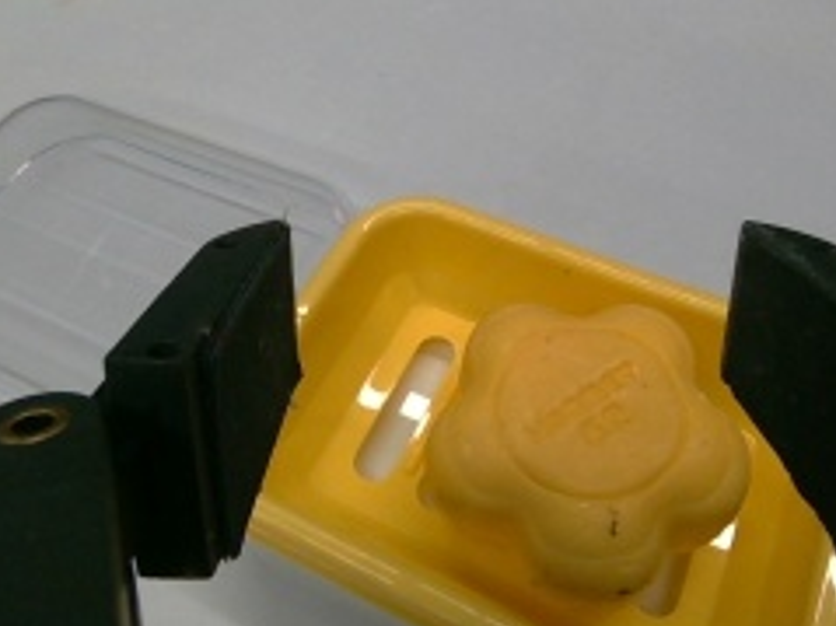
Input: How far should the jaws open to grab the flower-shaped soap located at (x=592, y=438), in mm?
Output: 61 millimetres
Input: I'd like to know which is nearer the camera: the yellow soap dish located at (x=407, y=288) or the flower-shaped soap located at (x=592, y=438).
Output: the flower-shaped soap
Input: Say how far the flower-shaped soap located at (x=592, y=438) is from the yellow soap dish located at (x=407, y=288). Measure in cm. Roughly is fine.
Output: 8 centimetres
